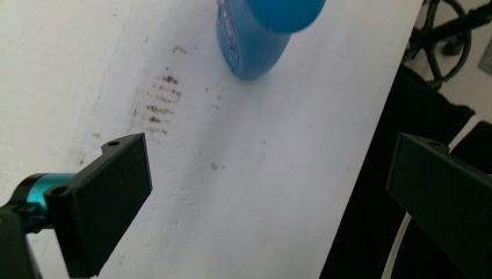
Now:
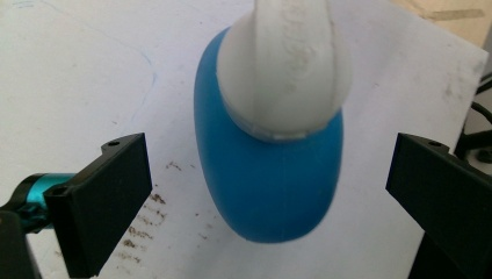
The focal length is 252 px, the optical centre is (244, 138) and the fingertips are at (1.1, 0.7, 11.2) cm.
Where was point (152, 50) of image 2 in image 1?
out of view
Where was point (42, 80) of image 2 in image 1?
out of view
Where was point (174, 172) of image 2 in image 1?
[181, 55]
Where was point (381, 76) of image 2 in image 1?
out of view
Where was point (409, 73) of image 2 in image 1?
out of view
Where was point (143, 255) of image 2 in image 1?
[168, 127]
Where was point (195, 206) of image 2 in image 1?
[204, 82]
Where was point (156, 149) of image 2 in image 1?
[159, 36]
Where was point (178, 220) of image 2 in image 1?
[191, 95]
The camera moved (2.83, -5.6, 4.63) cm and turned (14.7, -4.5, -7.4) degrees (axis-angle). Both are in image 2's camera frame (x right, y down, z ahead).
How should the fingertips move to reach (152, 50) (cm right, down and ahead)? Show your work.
Same point in image 1: out of view, so can't triangulate
Depth by eye: about 26.3 cm
Right of the camera = (x - centre x) * depth / focal length = (152 - 244) * 26.3 / 252 = -9.6 cm
Down from the camera = (y - centre y) * depth / focal length = (50 - 138) * 26.3 / 252 = -9.2 cm
From the fingertips = (right, down, depth) - fingertips = (-9.6, -9.2, 26.3) - (1.1, 0.7, 11.2) = (-10.7, -9.9, 15.1) cm
Between the fingers? no
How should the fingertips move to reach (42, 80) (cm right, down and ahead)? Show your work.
Same point in image 1: out of view, so can't triangulate
Depth by eye: about 25.1 cm
Right of the camera: about -20.4 cm
Down from the camera: about -5.8 cm
From the fingertips = (right, down, depth) - fingertips = (-20.4, -5.8, 25.1) - (1.1, 0.7, 11.2) = (-21.5, -6.5, 13.9) cm
Between the fingers? no
